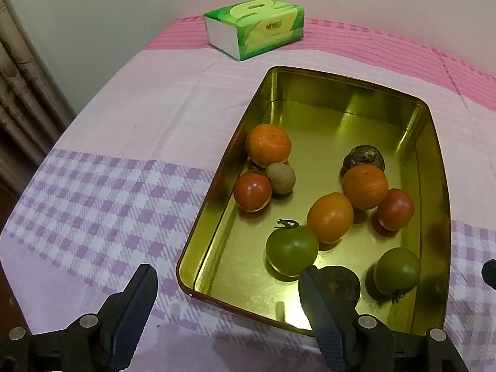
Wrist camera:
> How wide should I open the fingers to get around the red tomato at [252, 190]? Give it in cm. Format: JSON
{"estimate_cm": 2.9}
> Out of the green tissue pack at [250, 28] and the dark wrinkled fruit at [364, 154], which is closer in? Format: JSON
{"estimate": "dark wrinkled fruit"}
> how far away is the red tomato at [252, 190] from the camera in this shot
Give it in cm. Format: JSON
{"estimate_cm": 19.8}
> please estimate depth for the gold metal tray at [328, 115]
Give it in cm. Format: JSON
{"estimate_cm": 26.2}
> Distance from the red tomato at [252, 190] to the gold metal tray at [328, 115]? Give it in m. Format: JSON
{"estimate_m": 0.141}
